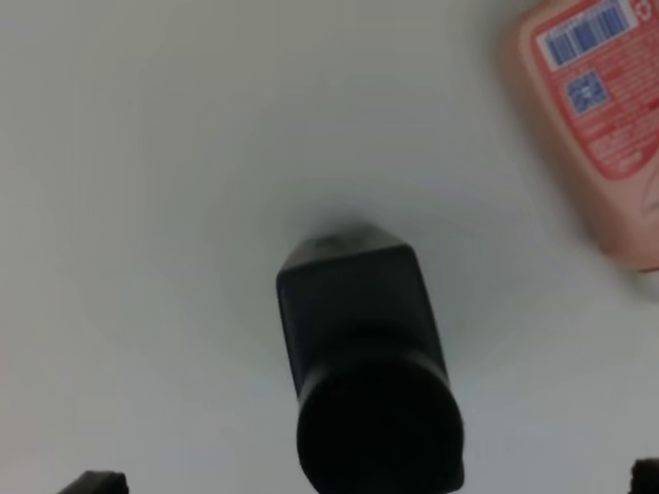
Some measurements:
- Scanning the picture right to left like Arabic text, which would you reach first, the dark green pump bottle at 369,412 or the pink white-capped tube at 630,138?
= the pink white-capped tube
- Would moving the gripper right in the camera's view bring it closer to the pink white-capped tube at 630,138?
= yes
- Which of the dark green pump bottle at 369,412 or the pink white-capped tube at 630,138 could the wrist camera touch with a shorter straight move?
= the dark green pump bottle
